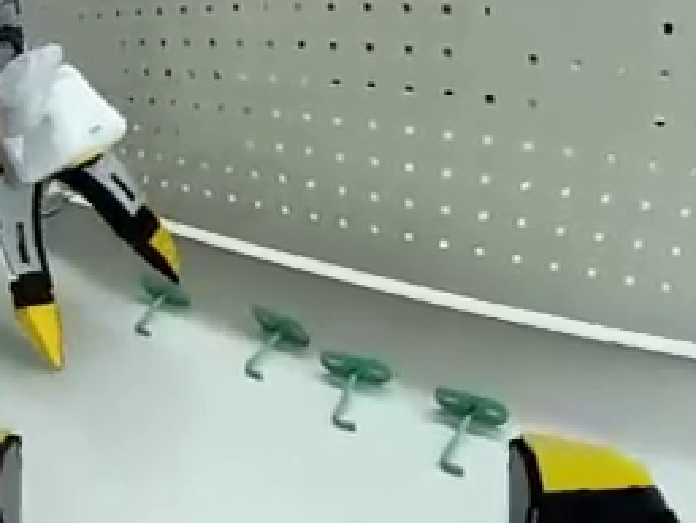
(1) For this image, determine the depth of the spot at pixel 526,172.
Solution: 337mm.
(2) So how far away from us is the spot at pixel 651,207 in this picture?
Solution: Maybe 309mm.
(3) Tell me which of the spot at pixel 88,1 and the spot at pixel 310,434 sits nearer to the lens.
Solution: The spot at pixel 310,434, it seems.
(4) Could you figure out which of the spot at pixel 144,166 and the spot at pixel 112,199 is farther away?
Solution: That would be the spot at pixel 144,166.
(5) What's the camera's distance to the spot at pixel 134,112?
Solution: The spot at pixel 134,112 sits about 470mm away.
